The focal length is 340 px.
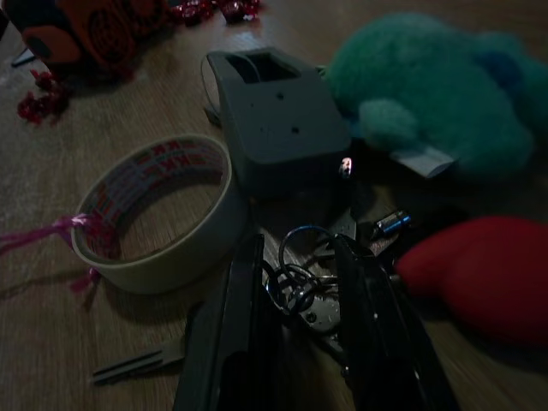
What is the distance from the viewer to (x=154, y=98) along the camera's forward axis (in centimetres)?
28.3

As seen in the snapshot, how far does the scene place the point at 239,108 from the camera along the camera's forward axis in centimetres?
14.6

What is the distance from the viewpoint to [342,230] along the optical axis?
0.144 meters

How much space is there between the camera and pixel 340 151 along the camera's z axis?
141mm

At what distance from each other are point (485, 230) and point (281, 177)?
0.077 meters

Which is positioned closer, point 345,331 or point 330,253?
point 345,331

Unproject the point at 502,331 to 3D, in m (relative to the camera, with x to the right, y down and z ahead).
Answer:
(0.063, 0.034, 0.093)

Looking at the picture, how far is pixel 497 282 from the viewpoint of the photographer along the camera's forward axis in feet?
0.314

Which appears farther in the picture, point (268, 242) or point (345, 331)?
point (268, 242)

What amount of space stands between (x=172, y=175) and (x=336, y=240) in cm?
12.3

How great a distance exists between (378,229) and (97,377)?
0.126m

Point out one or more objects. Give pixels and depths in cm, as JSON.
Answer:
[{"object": "red heart-shaped charm", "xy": [485, 275], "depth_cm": 9.8}, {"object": "grey plastic block", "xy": [275, 116], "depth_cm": 14.5}]

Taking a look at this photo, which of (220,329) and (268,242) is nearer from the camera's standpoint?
(220,329)

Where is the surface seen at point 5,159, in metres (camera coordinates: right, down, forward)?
(-0.233, -0.043, 0.290)

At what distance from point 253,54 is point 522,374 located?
0.595 feet

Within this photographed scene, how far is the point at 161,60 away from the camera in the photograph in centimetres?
33.4

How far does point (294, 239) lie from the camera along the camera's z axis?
14.9 centimetres

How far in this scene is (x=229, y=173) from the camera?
0.154m
